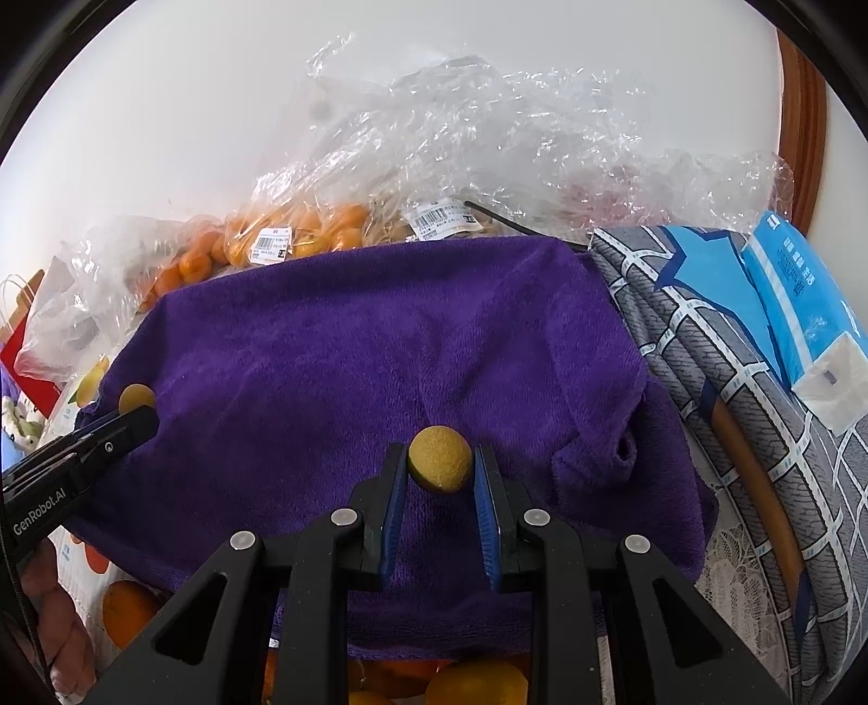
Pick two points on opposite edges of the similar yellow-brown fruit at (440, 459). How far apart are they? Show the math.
Actual span ≈ 2.4 cm
Endpoints: (440, 425), (440, 492)
Span in pixels = 492 - 425 = 67 px
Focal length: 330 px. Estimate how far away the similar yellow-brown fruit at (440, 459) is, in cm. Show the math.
Distance = focal length · actual span / span in pixels = 330 · 2.4 / 67 = 11.8 cm
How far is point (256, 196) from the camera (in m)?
0.297
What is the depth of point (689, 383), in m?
0.129
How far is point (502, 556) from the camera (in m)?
0.066
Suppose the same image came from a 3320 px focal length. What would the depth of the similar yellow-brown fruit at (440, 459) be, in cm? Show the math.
Distance = focal length · actual span / span in pixels = 3320 · 2.4 / 67 = 118.9 cm
